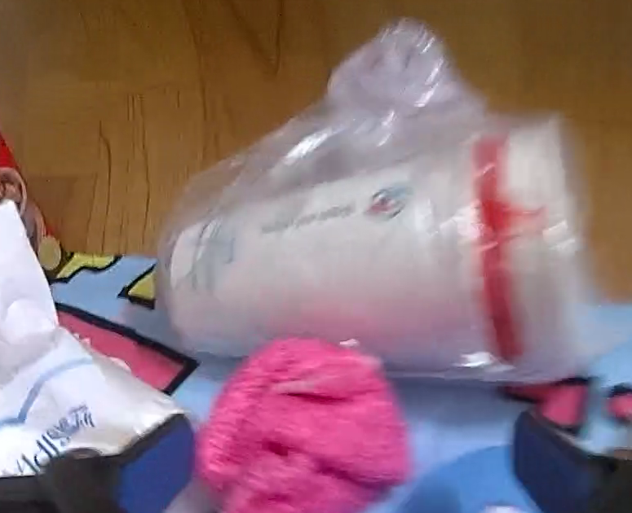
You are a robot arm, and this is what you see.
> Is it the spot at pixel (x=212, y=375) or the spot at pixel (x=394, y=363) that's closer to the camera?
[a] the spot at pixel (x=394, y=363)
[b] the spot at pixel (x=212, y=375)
[a]
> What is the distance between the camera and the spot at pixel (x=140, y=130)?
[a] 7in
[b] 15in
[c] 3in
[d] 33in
[b]
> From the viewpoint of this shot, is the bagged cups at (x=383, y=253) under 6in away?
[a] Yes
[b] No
[b]
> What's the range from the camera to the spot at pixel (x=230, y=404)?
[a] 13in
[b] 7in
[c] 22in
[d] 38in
[b]
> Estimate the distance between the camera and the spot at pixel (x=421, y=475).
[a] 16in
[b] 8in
[b]
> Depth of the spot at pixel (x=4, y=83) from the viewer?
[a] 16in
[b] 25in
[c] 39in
[a]
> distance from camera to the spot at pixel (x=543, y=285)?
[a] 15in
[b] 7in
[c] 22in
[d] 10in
[b]
